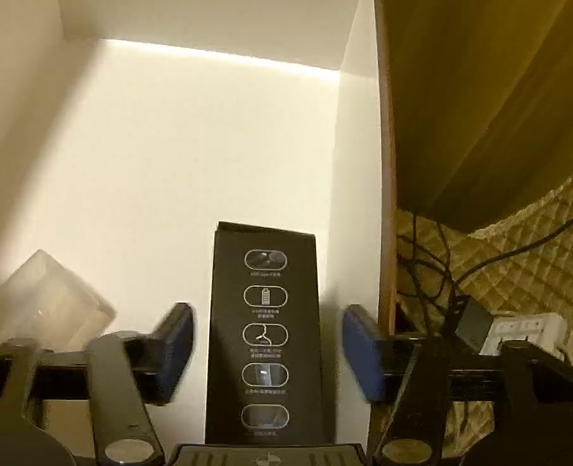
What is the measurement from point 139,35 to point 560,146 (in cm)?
60.9

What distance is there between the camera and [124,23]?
336 millimetres

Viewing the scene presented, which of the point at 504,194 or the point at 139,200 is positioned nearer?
the point at 139,200

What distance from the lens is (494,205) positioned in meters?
0.79

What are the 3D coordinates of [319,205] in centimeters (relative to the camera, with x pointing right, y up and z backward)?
(2.2, 1.7, -30.7)

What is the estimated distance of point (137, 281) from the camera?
0.868 ft

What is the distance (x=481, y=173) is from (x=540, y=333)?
32.5 cm

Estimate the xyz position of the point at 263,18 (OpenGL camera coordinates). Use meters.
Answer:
(-0.016, 0.159, -0.327)

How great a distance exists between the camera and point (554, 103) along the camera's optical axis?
0.57 meters

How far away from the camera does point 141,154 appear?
12.04 inches

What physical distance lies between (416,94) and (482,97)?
9.5 cm

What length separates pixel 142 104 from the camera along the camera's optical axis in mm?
326

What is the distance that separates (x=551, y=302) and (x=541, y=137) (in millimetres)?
246

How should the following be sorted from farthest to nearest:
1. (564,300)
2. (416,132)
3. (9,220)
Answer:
(416,132), (564,300), (9,220)

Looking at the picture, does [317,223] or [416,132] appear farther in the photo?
[416,132]

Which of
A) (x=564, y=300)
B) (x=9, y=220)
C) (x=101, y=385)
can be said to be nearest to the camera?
(x=101, y=385)

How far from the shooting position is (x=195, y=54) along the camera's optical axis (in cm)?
35.6

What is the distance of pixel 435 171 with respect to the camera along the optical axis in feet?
2.48

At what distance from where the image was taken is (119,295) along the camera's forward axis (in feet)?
0.85

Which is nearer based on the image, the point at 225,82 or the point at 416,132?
the point at 225,82

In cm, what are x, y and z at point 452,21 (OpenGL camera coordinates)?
(20.4, 25.1, -51.0)

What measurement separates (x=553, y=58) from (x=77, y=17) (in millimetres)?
549

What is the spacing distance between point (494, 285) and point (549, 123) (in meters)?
0.26
